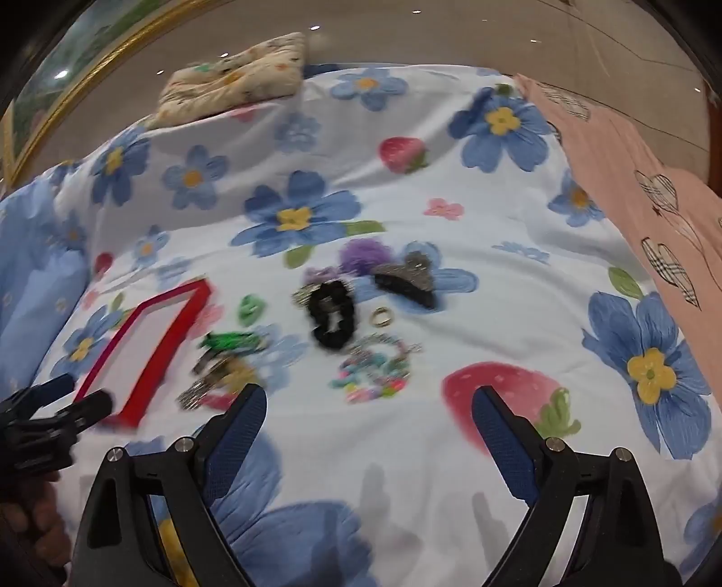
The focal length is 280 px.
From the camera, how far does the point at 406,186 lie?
0.608m

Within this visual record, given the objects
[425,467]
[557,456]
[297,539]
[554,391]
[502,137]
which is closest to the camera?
[557,456]

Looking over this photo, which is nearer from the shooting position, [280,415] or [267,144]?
[280,415]

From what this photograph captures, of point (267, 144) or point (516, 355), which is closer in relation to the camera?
point (516, 355)

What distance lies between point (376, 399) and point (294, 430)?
86mm

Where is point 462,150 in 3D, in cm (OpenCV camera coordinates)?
(22.8, -37.8, 55.6)

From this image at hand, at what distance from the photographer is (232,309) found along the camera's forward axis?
430 millimetres

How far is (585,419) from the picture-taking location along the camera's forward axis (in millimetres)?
189

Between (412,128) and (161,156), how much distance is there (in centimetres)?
64.3

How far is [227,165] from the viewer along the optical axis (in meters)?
0.547

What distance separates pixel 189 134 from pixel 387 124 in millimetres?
494

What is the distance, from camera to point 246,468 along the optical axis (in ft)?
0.646

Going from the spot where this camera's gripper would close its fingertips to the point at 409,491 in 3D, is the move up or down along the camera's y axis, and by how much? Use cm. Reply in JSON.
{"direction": "down", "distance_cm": 10.2}

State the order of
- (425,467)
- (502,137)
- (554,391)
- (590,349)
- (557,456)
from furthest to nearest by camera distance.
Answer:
(502,137) > (590,349) > (554,391) > (425,467) > (557,456)

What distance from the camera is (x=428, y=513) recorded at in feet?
0.525

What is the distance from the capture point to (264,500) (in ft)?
0.573

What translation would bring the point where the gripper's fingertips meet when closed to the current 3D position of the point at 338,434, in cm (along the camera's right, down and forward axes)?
(-2.7, 7.7, 10.5)

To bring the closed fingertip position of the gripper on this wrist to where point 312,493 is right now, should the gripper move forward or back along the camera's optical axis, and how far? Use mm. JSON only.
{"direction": "forward", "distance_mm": 53}

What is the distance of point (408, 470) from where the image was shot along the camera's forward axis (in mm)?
193

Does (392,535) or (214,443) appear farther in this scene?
(392,535)

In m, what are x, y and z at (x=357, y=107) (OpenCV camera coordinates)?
(-0.023, -0.479, 0.534)

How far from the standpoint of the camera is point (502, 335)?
1.029 ft

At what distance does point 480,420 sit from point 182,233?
763 mm

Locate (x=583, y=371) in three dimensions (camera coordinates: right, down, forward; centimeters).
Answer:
(24.5, 7.0, 23.8)

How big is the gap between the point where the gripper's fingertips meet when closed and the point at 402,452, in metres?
0.117

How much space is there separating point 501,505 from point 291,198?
68.8cm

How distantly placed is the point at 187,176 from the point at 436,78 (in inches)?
26.24
